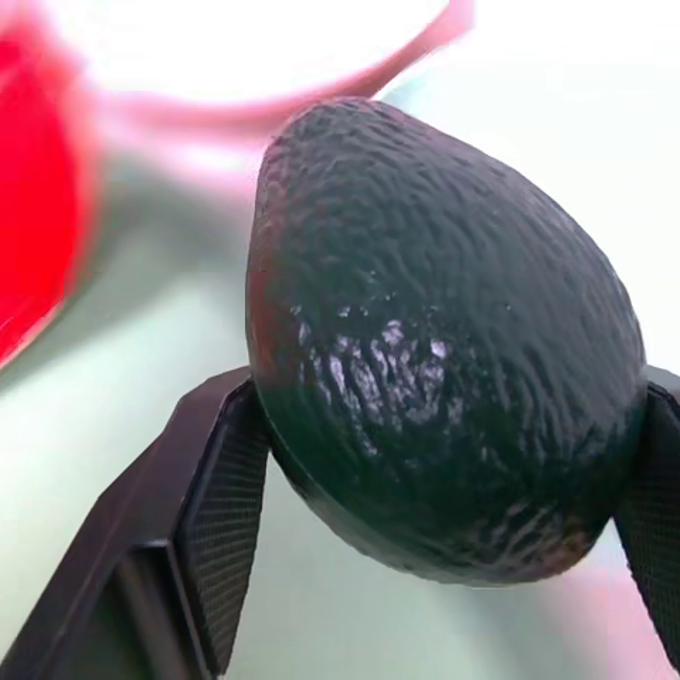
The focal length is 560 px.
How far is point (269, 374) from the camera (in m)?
0.071
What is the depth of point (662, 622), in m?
0.074
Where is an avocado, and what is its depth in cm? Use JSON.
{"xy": [445, 339], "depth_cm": 6.3}
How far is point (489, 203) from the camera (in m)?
0.075
